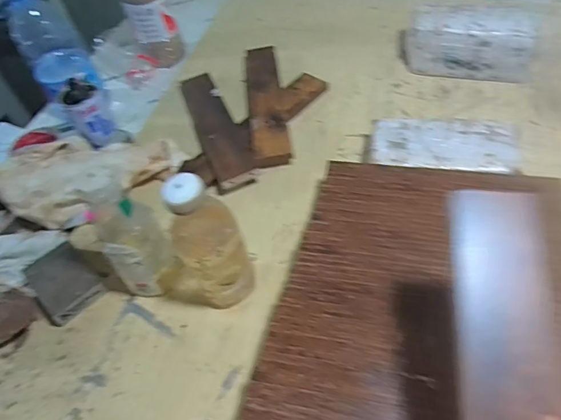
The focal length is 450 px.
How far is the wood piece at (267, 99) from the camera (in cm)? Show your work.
Edges: (252, 49), (274, 166)
Physical size ≈ 21.3 cm
Apparent size = sqrt((274 - 252)^2 + (166 - 49)^2) = 119 px
Depth = focal length * physical size / apparent size = 450 * 21.3 / 119 = 80.5 cm
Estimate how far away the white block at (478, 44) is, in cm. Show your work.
Edges: (402, 36), (534, 46)
Physical size ≈ 24.1 cm
Apparent size = sqrt((534 - 402)^2 + (46 - 36)^2) = 132 px
Depth = focal length * physical size / apparent size = 450 * 24.1 / 132 = 82.2 cm
